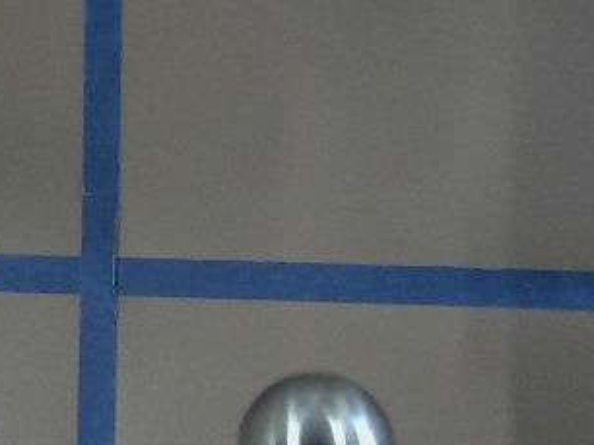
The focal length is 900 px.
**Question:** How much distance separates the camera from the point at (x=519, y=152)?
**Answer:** about 22.7 cm

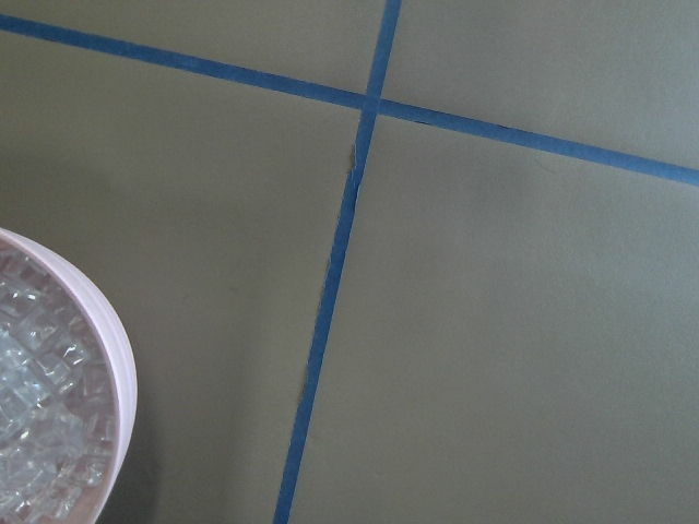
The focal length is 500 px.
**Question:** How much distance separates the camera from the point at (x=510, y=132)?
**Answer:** about 33.8 cm

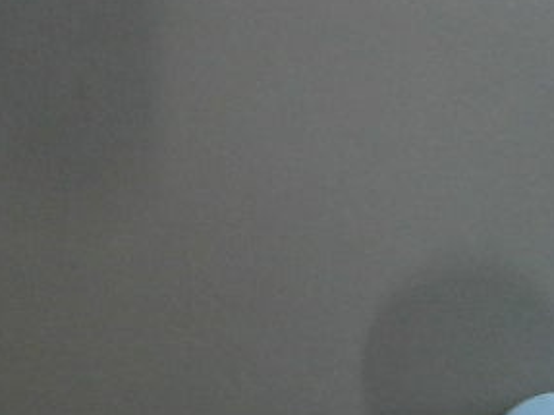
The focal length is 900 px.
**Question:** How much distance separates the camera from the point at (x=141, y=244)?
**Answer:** about 33.1 cm

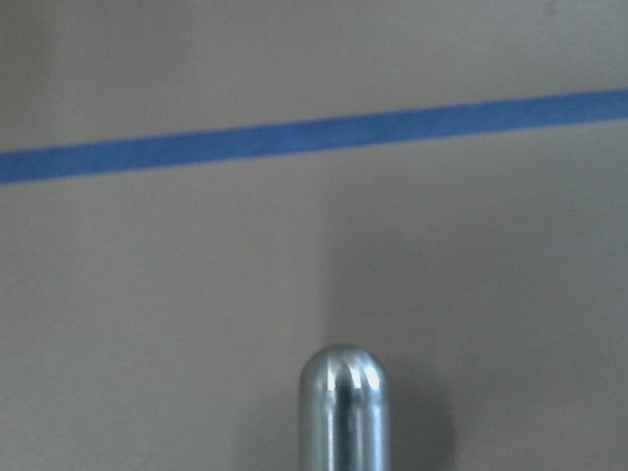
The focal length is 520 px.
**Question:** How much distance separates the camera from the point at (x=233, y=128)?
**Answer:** about 16.4 cm

